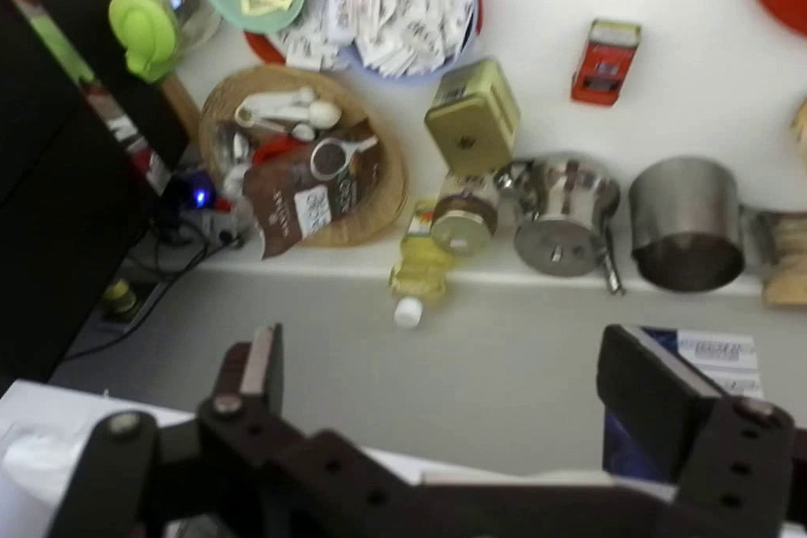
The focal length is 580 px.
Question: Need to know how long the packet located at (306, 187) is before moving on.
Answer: roughly 17.8 cm

